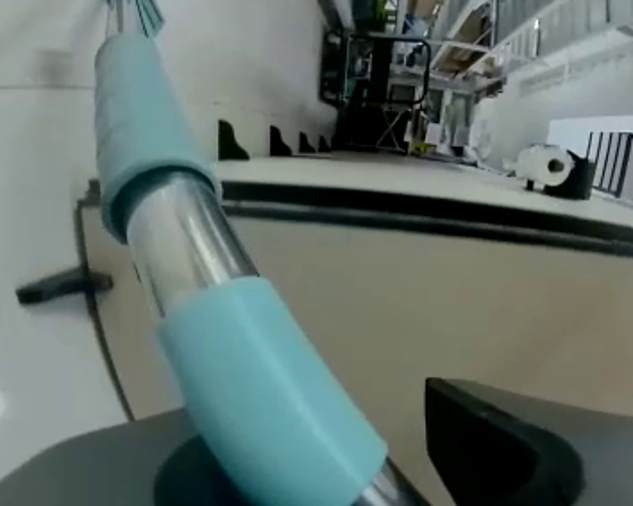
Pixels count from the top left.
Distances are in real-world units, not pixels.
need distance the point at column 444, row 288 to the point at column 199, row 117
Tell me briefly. Roughly 78.9 cm in a straight line.
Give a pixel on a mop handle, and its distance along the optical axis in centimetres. column 222, row 338, 5.7 cm
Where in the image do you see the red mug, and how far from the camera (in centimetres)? I'd need a view that shows the red mug, and this one doesn't.
